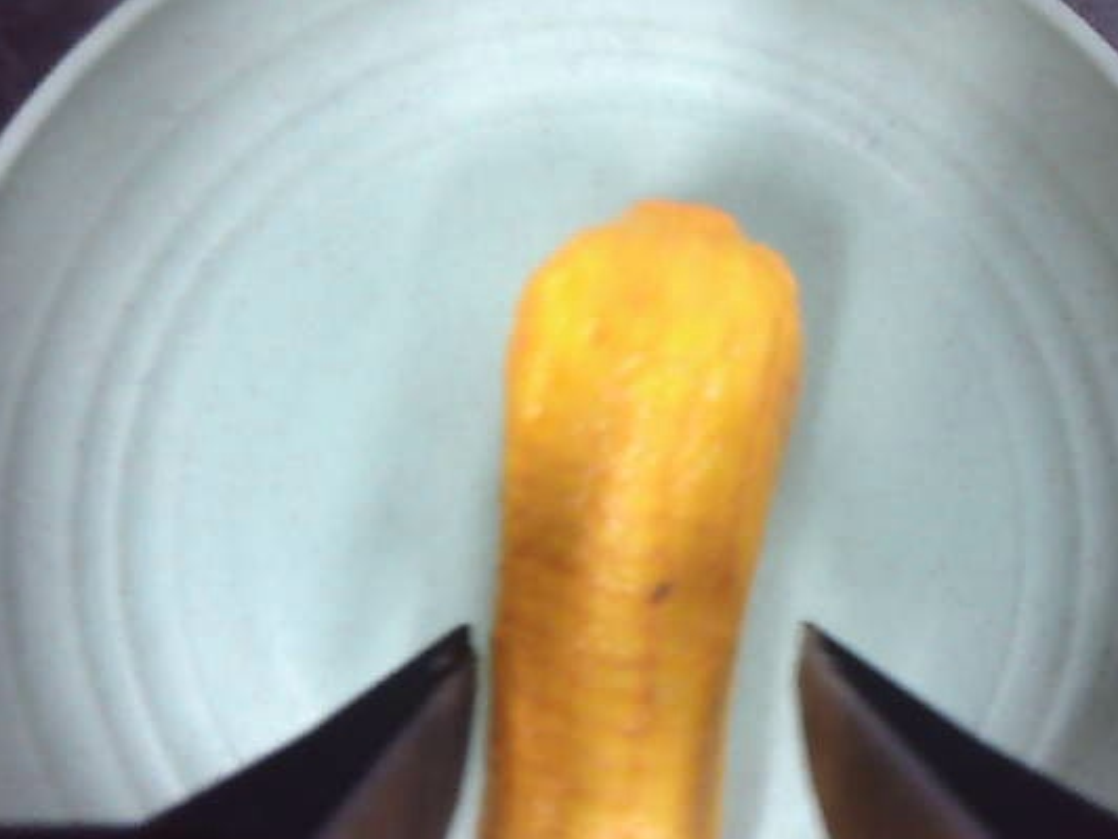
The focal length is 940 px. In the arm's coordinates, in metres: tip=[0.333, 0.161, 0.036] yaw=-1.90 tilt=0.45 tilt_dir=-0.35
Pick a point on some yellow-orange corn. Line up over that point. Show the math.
Yellow-orange corn: at (644, 535)
Spot straight below the gripper: (638, 649)
Error right in the picture: about 0.000 m
Error up in the picture: about 0.016 m
Picture right, in the arm's axes = (cos(yaw), sin(yaw)) = (cos(-1.90), sin(-1.90)) = (-0.323, -0.946)
Picture up, in the arm's axes = (-sin(yaw), cos(yaw)) = (0.946, -0.323)
Move = error right * picture right + error up * picture up = 0.000 * (-0.323, -0.946) + 0.016 * (0.946, -0.323) = (0.015, -0.005) m
Goal = tip + move = (0.333, 0.161) + (0.015, -0.005) = (0.348, 0.156) m
Distance to move = sqrt(0.015^2 + (-0.005)^2) = 0.016 m
Lined up before moving (within 0.02 m)? 0.016 < 0.02, so yes
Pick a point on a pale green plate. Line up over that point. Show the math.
Pale green plate: at (225, 385)
Spot straight below the gripper: (638, 649)
Error right in the picture: about -0.067 m
Error up in the picture: about 0.039 m
Picture right, in the arm's axes = (cos(yaw), sin(yaw)) = (cos(-1.90), sin(-1.90)) = (-0.323, -0.946)
Picture up, in the arm's axes = (-sin(yaw), cos(yaw)) = (0.946, -0.323)
Move = error right * picture right + error up * picture up = -0.067 * (-0.323, -0.946) + 0.039 * (0.946, -0.323) = (0.059, 0.051) m
Goal = tip + move = (0.333, 0.161) + (0.059, 0.051) = (0.392, 0.212) m
Distance to move = sqrt(0.059^2 + 0.051^2) = 0.078 m
Lined up before moving (within 0.02 m)? 0.078 >= 0.02, so no
